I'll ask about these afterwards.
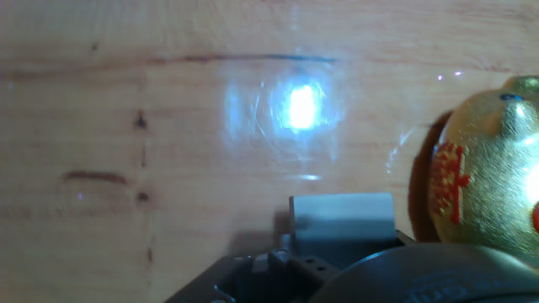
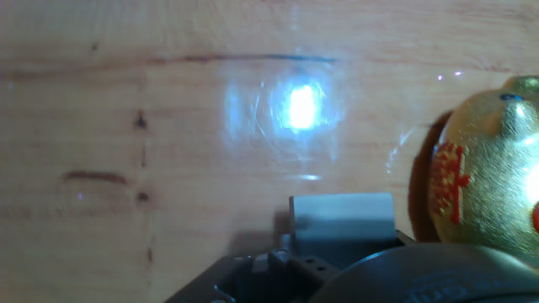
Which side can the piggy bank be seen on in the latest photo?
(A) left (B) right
B
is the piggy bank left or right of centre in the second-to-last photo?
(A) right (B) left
A
